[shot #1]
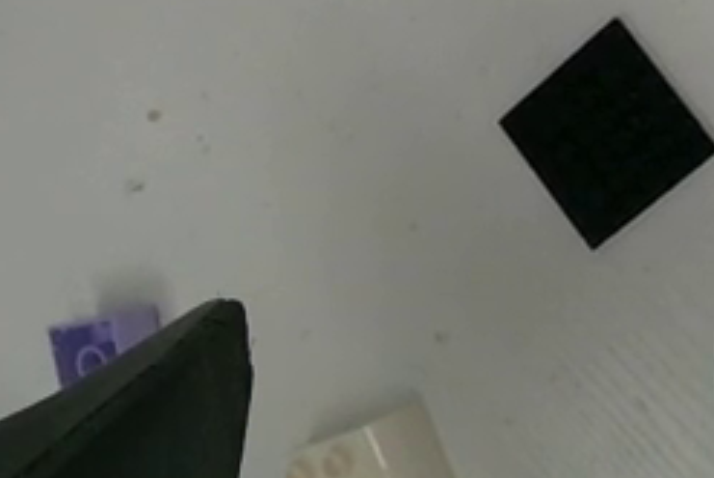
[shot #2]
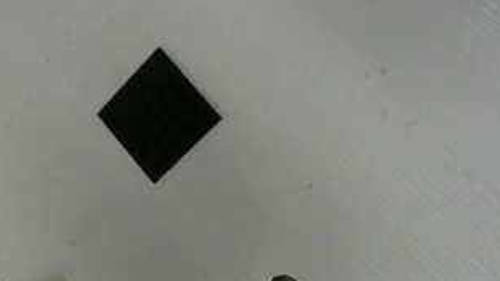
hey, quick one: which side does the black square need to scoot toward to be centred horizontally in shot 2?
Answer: right
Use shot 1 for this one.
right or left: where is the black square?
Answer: right
